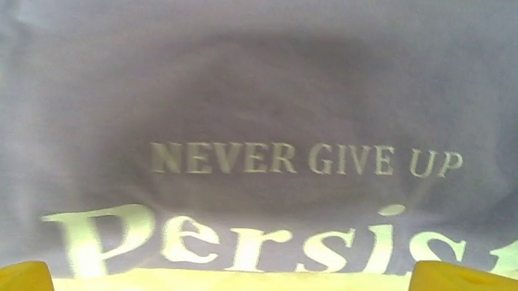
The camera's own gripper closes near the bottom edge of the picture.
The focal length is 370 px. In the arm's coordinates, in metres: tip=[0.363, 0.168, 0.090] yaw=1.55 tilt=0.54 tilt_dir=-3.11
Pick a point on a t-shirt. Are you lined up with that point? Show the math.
T-shirt: pixel (229, 73)
Where the gripper would land: (235, 233)
Error right in the picture ≈ -0.003 m
Error up in the picture ≈ 0.076 m
Picture right, in the arm's axes = (cos(yaw), sin(yaw)) = (cos(1.55), sin(1.55)) = (0.021, 1.000)
Picture up, in the arm's axes = (-sin(yaw), cos(yaw)) = (-1.000, 0.021)
Move = error right · picture right + error up · picture up = -0.003 · (0.021, 1.000) + 0.076 · (-1.000, 0.021) = (-0.076, -0.001) m
Target = tip + move = (0.363, 0.168) + (-0.076, -0.001) = (0.287, 0.167) m
Length of the move = √((-0.076)² + (-0.001)²) = 0.076 m
Lined up (within 0.02 m)? 0.076 ≥ 0.02, so no
